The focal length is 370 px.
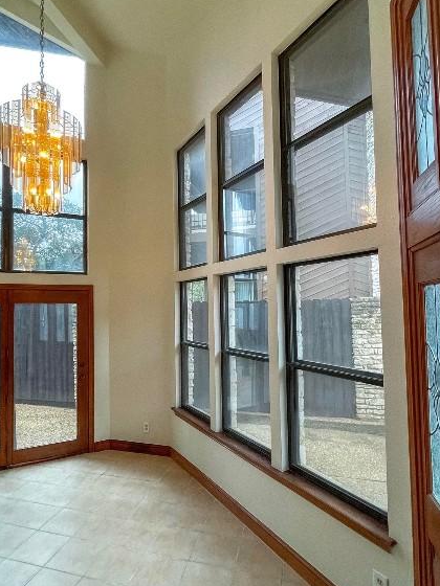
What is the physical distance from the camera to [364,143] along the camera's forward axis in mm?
2233

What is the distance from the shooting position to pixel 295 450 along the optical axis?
2646mm

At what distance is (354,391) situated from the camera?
2.25 m

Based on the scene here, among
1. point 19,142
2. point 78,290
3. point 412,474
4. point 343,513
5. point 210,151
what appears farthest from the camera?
point 78,290

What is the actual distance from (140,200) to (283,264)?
2555 millimetres

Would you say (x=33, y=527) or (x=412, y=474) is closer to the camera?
(x=412, y=474)

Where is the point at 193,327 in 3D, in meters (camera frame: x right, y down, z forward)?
(-0.32, 0.39, 4.17)

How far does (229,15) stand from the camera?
330cm

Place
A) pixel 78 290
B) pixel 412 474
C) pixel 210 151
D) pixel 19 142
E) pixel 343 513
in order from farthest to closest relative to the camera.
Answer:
pixel 78 290 → pixel 210 151 → pixel 19 142 → pixel 343 513 → pixel 412 474

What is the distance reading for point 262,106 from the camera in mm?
2975

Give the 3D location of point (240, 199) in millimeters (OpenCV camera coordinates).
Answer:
(176, -853, 3344)

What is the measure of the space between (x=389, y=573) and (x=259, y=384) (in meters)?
1.45

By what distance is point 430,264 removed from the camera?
1.49 metres

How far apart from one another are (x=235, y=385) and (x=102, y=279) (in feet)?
7.46

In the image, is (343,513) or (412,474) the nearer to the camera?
(412,474)

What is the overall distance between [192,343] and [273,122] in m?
2.38

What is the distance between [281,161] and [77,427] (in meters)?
3.82

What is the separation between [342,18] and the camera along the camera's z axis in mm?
2399

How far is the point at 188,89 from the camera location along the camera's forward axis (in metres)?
3.99

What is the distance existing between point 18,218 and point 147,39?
258cm

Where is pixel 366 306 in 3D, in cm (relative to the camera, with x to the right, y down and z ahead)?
(85, 8, 221)

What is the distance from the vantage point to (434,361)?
1.58m

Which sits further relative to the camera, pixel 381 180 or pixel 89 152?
pixel 89 152
